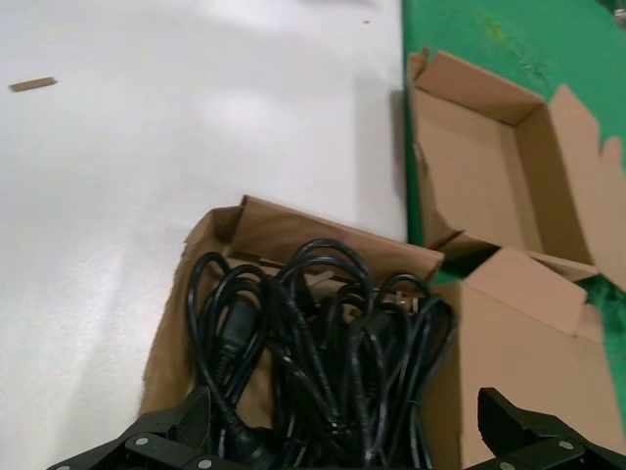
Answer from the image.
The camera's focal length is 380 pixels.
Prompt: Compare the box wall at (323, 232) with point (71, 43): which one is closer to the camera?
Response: box wall at (323, 232)

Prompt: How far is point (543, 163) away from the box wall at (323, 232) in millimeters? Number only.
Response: 349

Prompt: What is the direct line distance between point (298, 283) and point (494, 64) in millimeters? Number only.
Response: 516

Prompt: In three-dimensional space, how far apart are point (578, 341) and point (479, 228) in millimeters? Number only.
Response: 154

